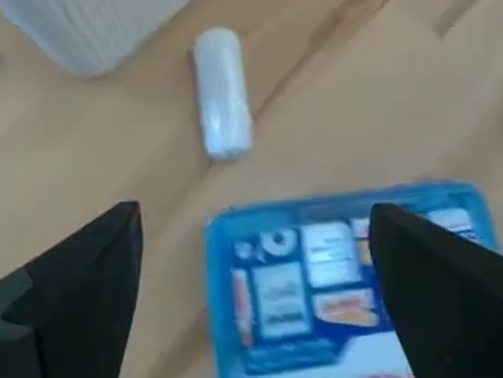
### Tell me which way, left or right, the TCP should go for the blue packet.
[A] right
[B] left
[A]

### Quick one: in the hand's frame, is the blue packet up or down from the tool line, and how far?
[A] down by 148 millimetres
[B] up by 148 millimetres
[A]

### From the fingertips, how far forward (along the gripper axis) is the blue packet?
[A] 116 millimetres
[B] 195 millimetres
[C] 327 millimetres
[A]

